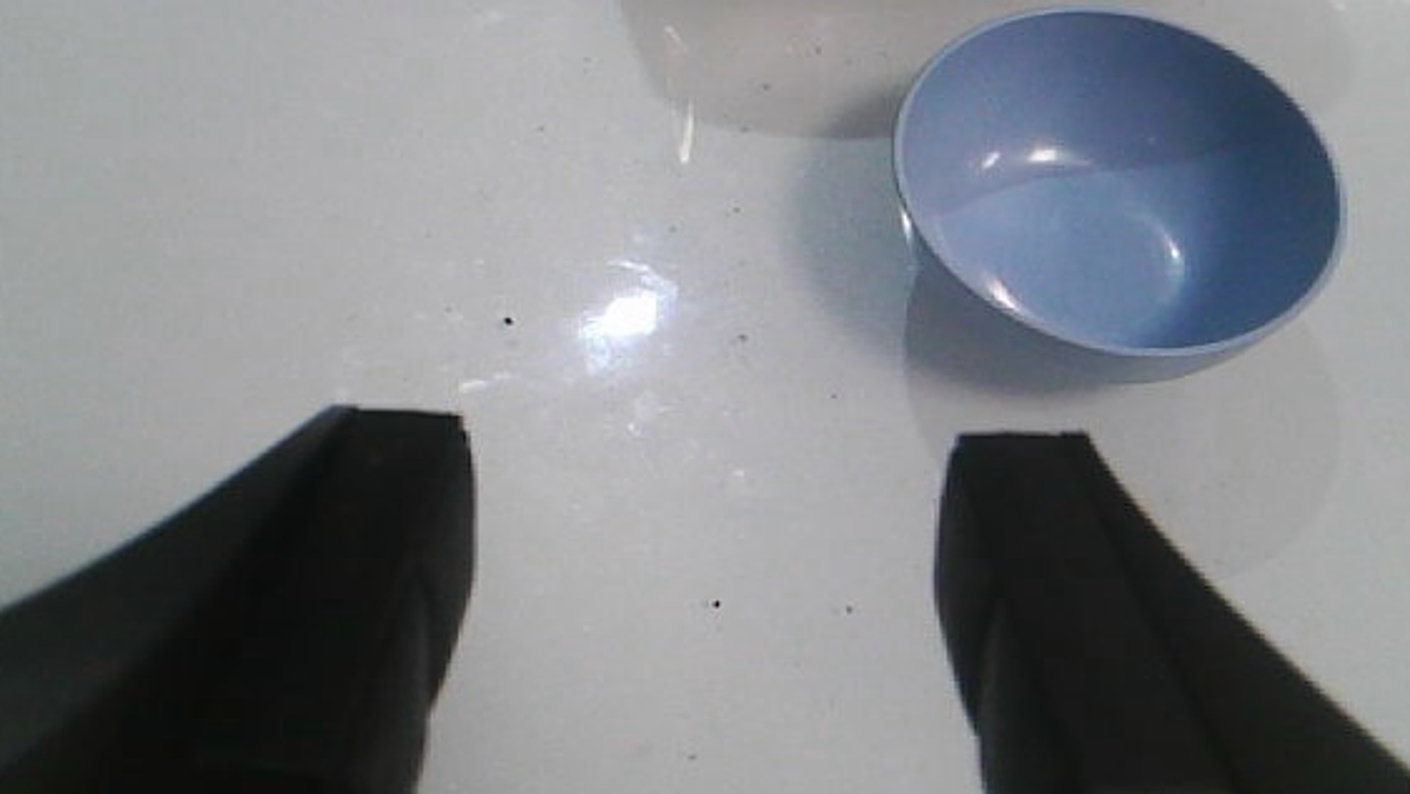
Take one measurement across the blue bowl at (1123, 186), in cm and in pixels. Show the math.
Real size: about 13.3 cm
Edge pixels: (898, 128), (1338, 238)
Size in the image = sqrt((1338 - 898)^2 + (238 - 128)^2) = 454 px
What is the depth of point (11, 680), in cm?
7.2
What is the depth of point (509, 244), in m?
0.428
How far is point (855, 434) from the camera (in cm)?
38.6
